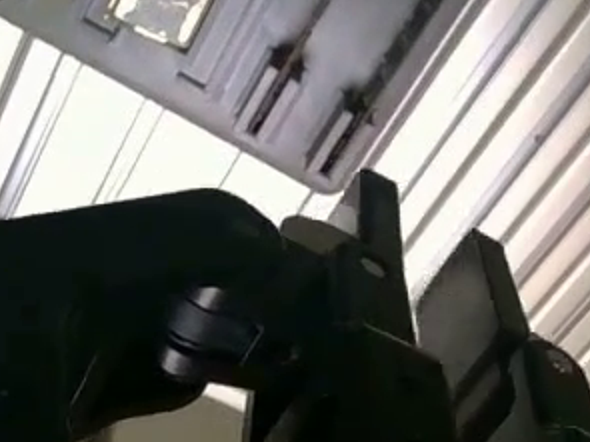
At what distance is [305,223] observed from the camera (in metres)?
0.125

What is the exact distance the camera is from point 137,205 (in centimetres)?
10.6

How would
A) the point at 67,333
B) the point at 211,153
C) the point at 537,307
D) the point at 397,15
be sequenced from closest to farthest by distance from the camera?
the point at 67,333
the point at 397,15
the point at 211,153
the point at 537,307

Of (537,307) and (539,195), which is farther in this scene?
(537,307)

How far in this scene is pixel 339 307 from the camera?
103mm

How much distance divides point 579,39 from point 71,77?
0.736 ft

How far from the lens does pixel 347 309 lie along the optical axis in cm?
10.1

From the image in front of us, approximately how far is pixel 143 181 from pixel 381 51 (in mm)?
129

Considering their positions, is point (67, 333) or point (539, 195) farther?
point (539, 195)

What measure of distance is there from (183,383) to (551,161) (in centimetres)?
29.7

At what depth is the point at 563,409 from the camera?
0.345 ft

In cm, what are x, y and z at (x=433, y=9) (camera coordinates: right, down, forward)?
(5.8, -8.8, 32.9)

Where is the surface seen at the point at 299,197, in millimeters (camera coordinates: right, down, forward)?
(3, -11, 383)

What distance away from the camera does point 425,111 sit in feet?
1.180

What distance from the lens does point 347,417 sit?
0.081 metres

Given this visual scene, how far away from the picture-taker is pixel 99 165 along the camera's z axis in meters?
0.384

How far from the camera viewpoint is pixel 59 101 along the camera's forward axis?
0.372 metres

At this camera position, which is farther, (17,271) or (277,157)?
(277,157)

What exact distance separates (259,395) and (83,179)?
29.8cm

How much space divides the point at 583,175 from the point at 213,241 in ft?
0.989

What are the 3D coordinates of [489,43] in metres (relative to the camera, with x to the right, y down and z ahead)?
(0.085, -0.078, 0.344)

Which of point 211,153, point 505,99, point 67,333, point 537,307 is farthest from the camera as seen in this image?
point 537,307

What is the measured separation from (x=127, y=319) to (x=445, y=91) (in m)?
0.283
